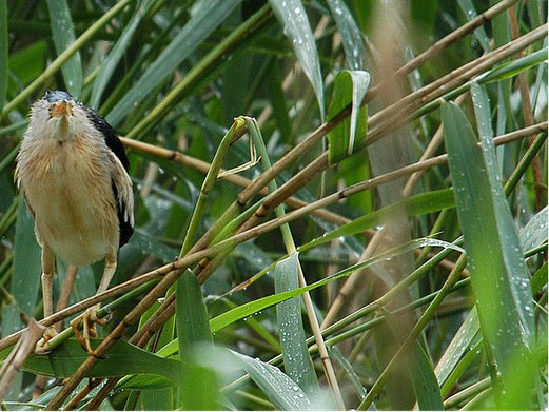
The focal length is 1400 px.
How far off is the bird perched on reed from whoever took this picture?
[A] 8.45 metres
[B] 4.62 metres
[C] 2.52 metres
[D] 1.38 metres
[D]

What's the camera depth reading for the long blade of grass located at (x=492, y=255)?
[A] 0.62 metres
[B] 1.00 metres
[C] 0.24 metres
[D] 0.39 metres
[B]

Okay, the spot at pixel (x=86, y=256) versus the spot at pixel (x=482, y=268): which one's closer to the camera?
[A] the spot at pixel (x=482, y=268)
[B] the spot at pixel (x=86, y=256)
[A]

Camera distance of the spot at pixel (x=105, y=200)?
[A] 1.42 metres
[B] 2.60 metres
[A]

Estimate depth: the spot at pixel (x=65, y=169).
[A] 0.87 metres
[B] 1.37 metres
[B]

